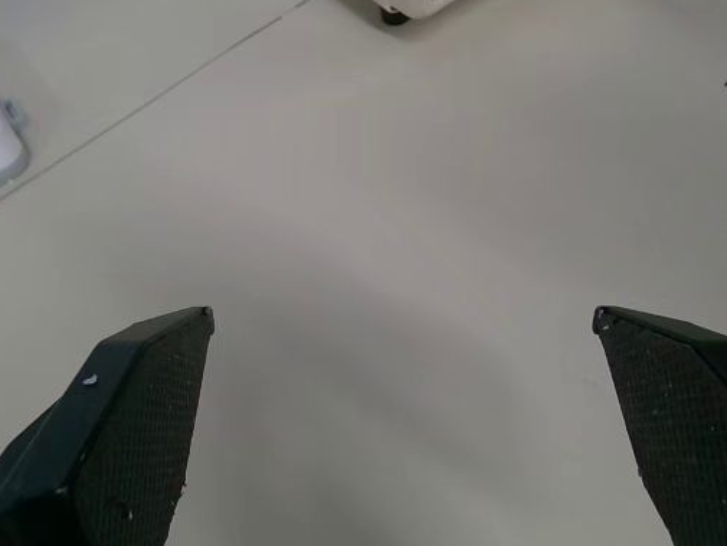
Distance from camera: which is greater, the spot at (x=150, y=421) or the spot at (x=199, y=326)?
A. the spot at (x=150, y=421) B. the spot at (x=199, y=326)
B.
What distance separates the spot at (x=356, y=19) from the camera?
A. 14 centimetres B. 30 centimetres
B.
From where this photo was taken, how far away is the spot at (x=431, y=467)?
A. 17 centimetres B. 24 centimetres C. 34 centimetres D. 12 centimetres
A.
